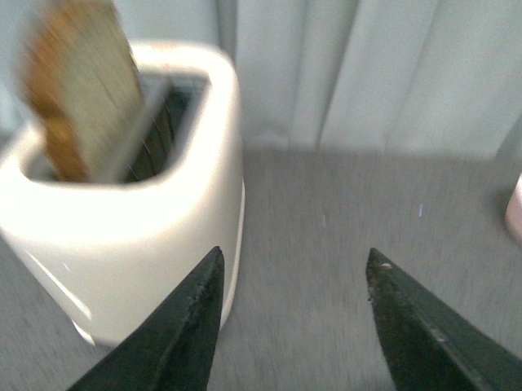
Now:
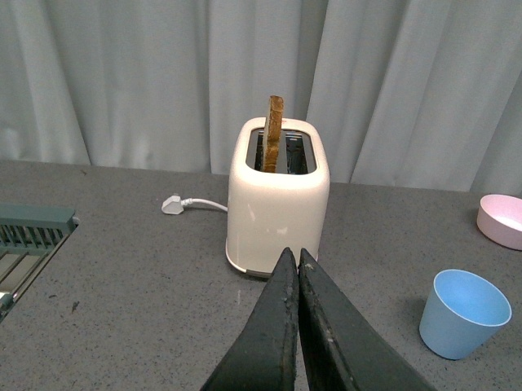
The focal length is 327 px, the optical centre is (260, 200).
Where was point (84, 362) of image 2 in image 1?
out of view
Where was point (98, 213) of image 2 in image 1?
out of view
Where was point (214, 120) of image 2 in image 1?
hidden
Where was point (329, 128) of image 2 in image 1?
[280, 63]
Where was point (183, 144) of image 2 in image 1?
hidden
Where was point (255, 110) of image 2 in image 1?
hidden
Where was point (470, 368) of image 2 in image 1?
out of view
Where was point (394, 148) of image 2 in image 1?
[383, 94]
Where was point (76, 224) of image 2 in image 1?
out of view
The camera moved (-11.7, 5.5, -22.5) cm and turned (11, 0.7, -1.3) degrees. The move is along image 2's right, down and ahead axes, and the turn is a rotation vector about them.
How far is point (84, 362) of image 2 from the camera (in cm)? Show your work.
Match in image 1: out of view, so can't triangulate
Depth ≈ 35.5 cm
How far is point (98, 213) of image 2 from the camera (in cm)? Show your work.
Match in image 1: out of view, so can't triangulate
Depth ≈ 58.4 cm
